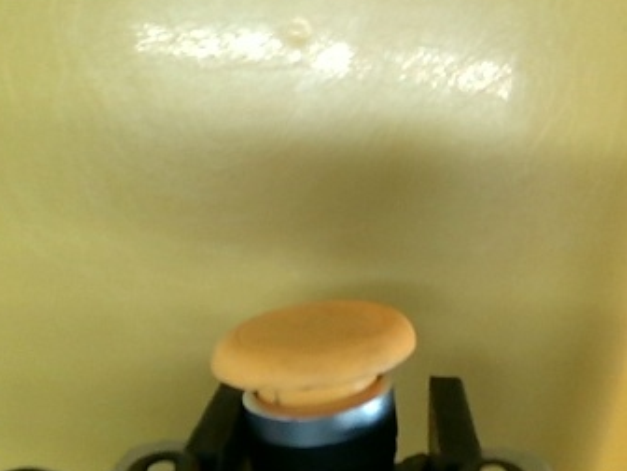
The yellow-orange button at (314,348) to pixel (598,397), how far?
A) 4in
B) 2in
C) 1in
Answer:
A
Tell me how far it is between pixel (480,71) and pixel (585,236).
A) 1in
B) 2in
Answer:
B
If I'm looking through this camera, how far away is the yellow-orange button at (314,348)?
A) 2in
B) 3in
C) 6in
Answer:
C
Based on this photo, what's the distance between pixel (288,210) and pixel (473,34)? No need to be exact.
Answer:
3in
